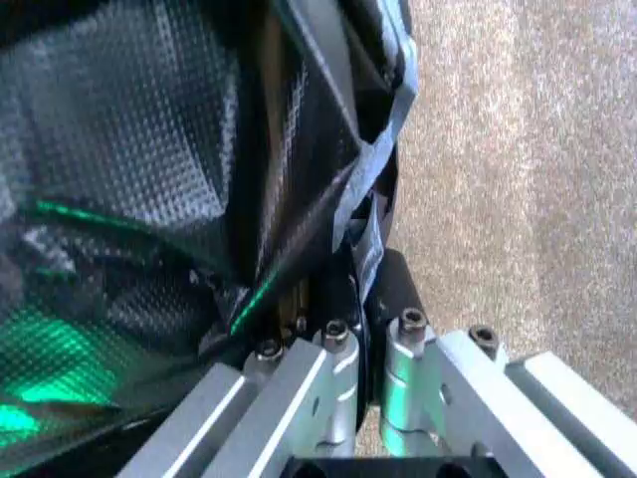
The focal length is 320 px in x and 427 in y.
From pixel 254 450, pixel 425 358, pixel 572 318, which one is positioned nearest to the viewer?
pixel 254 450

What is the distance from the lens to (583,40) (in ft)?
1.162

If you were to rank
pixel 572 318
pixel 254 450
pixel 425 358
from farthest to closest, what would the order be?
pixel 572 318 → pixel 425 358 → pixel 254 450

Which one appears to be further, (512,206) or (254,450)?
(512,206)

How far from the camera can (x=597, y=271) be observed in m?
0.313

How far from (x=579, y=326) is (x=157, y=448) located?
37.3 centimetres

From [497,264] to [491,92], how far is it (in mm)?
142

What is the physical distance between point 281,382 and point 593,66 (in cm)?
44.7

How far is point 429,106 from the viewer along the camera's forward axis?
0.350 meters

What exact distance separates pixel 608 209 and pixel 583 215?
0.083ft

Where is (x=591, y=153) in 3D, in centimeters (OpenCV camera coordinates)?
(28.5, -6.8, 33.2)

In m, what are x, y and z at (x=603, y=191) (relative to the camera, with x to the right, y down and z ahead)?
(0.292, -0.038, 0.326)

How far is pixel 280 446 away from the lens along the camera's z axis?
6.0 cm

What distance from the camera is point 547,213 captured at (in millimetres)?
324

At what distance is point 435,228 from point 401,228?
0.034m

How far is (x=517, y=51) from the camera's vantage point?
356 millimetres

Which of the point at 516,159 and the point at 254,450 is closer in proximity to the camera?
the point at 254,450

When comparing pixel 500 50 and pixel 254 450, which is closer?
pixel 254 450

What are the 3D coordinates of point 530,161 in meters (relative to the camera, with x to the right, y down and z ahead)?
(0.222, -0.062, 0.334)

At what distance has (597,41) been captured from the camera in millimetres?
353

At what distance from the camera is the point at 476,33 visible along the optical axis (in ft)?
1.189

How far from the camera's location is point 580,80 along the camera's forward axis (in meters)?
0.346

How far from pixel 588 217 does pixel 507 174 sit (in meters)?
0.084
